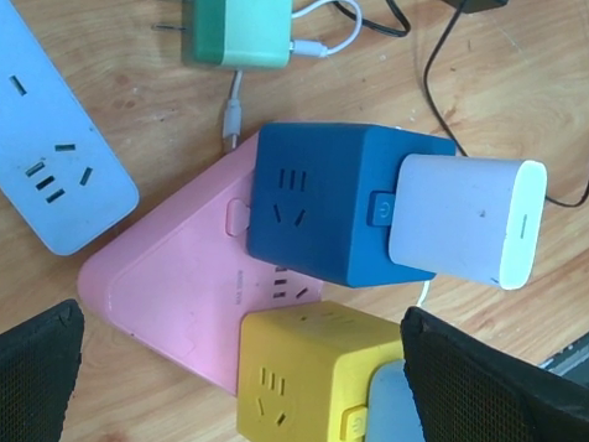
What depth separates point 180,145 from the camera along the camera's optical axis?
25.4 centimetres

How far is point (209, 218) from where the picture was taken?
22.2 cm

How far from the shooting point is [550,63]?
371mm

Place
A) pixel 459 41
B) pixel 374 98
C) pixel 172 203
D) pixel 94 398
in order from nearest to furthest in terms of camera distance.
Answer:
pixel 172 203, pixel 94 398, pixel 374 98, pixel 459 41

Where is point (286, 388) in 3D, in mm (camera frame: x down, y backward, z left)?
(68, -216, 4)

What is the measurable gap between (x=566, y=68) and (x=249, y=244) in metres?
0.27

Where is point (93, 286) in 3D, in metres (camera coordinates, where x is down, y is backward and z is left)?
(0.026, -0.201, 0.079)

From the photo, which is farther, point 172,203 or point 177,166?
point 177,166

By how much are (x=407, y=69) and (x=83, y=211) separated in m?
0.20

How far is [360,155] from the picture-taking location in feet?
0.62

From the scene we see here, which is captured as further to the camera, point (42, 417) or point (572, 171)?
point (572, 171)

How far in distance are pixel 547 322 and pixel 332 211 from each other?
289mm

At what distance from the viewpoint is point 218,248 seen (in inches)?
8.93

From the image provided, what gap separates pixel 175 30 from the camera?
0.802ft

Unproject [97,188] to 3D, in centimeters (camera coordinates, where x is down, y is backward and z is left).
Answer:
(-1.3, -21.1, 8.1)

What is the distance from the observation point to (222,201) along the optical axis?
22.5cm

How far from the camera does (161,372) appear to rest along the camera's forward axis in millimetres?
266

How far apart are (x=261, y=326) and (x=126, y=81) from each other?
125 millimetres

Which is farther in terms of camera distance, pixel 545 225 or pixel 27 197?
pixel 545 225

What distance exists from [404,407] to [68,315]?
5.04 inches

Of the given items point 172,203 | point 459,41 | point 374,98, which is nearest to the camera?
point 172,203

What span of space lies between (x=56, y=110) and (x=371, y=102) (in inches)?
6.81

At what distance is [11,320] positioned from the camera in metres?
0.23
